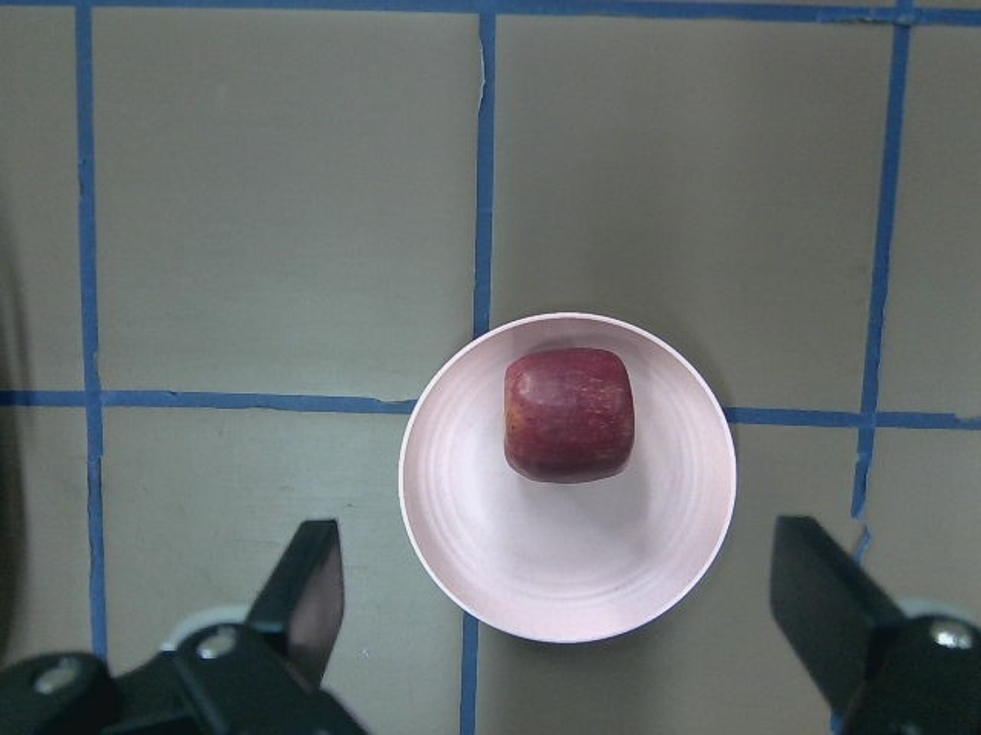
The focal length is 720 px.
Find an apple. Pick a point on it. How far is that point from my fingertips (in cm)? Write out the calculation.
Where the fingertips would meet: pixel (554, 539), depth ≈ 15.9 cm
Apple: pixel (567, 397), depth ≈ 36.3 cm
Ahead = object depth − fingertip depth = 36.3 − 15.9 = 20.4 cm
Right of the fingertips ≈ 2.1 cm
Down from the fingertips ≈ -2.2 cm
Straight-line distance = √(ahead² + right² + down²) = √(20.4² + 2.1² + (-2.2)²) = 20.6 cm
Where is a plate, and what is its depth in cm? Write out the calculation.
Location: (549, 562)
Edge pixels: (400, 477), (734, 477)
Apparent span = 734 − 400 = 334 px
Actual span ≈ 19.6 cm
Depth = focal length × actual span / apparent span = 720 × 19.6 / 334 = 42.3 cm
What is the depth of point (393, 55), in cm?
41.9
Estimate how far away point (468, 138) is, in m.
0.424
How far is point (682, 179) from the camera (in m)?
0.426
